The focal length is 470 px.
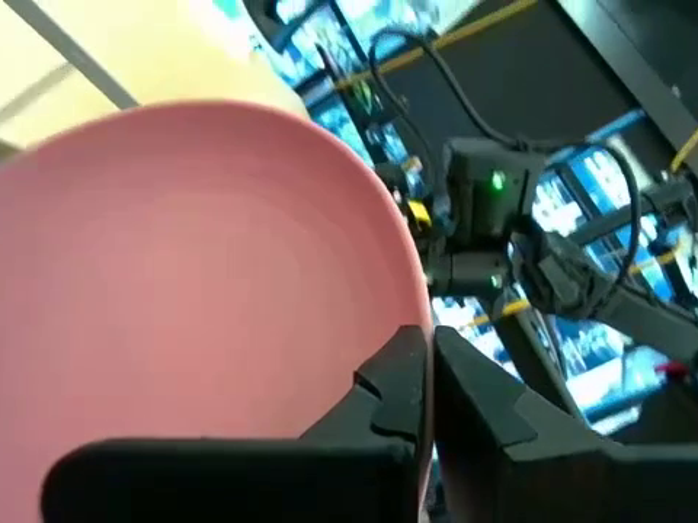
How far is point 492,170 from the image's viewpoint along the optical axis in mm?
355

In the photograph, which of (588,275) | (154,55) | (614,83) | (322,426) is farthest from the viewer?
(614,83)

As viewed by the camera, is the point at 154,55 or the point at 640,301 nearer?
the point at 640,301

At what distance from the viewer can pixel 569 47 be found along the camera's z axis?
295.4 cm

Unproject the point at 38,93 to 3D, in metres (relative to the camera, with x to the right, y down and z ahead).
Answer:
(-0.265, -0.144, 0.411)

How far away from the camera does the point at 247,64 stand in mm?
1025

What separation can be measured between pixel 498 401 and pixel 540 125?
3288 millimetres

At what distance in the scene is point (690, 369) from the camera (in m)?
0.431

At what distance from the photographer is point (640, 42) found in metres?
2.815

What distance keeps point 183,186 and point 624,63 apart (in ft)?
11.261

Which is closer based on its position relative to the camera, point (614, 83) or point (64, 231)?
point (64, 231)

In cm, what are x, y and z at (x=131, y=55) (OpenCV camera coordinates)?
(-27.0, -25.6, 59.5)

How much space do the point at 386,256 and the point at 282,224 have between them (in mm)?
39

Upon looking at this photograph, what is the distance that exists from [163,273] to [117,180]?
3.4 centimetres

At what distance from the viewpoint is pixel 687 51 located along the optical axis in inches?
107.68

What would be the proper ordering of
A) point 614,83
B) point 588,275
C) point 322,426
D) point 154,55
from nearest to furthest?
point 322,426, point 588,275, point 154,55, point 614,83

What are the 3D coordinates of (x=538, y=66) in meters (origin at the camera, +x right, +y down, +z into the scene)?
(1.234, -1.270, 3.002)

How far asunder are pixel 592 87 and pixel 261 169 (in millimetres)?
3358

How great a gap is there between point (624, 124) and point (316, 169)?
10.852 ft

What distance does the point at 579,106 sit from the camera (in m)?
2.928

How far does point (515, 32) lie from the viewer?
303.9 cm

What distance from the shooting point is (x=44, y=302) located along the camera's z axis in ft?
0.516
